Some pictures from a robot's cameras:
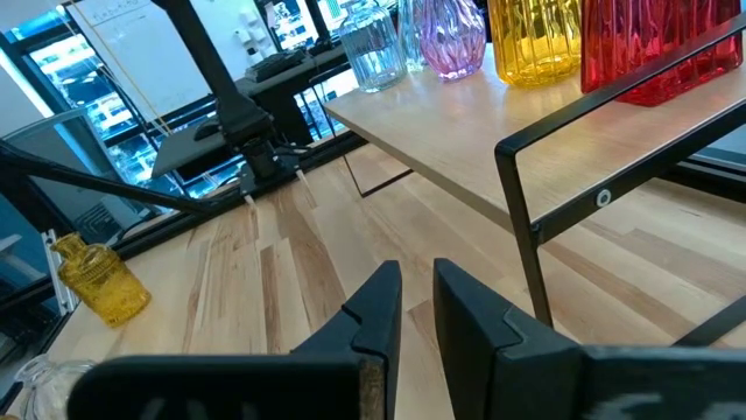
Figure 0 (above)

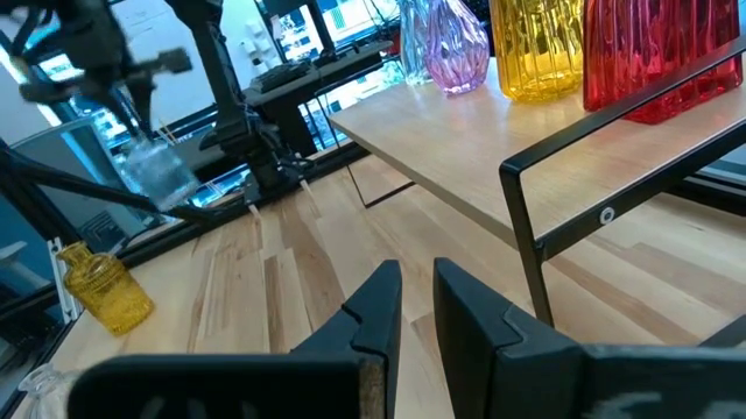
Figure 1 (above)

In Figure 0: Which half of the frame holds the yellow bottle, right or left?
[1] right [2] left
[2] left
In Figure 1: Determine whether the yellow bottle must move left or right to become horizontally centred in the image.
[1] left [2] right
[1] left
